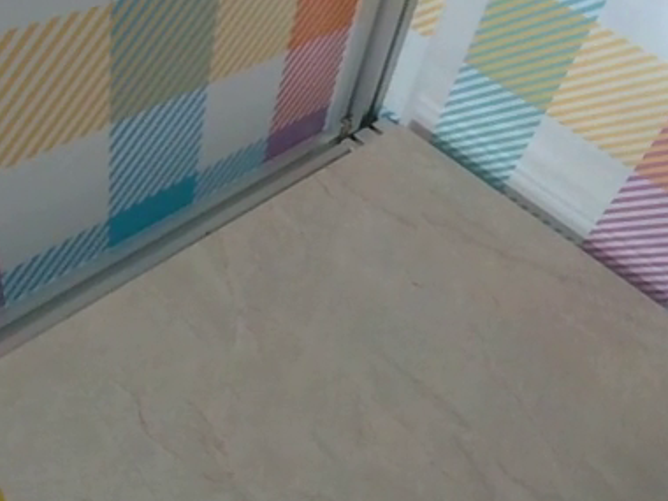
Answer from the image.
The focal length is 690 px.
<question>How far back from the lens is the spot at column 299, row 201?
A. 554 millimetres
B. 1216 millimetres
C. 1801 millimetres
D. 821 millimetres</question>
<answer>A.</answer>
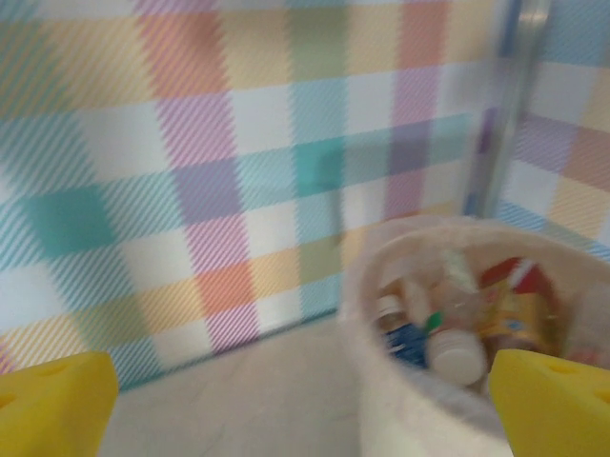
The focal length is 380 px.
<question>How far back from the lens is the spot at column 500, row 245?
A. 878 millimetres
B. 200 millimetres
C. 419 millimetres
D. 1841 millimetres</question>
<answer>C.</answer>
